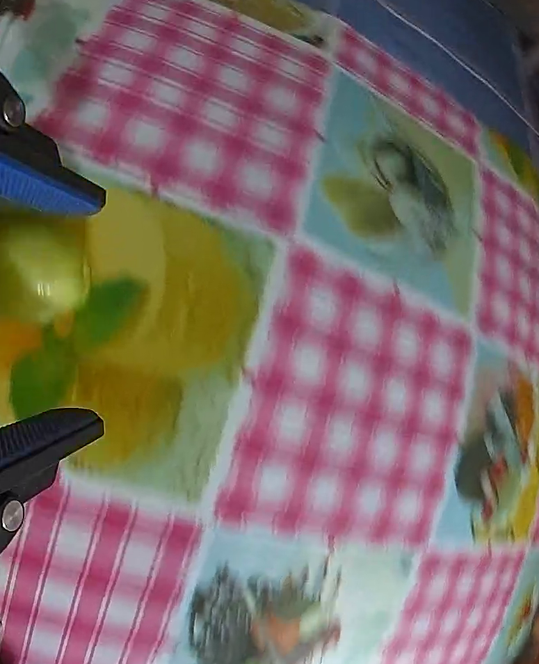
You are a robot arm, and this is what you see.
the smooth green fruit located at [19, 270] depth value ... 113 mm.
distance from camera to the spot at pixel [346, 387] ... 191 mm.
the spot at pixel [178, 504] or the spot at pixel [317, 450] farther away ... The spot at pixel [317, 450].
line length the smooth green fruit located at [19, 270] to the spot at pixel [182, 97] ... 116 mm.
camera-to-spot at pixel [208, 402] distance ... 165 mm.
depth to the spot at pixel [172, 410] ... 158 mm.
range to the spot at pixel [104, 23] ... 161 mm.
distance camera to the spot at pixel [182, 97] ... 174 mm.
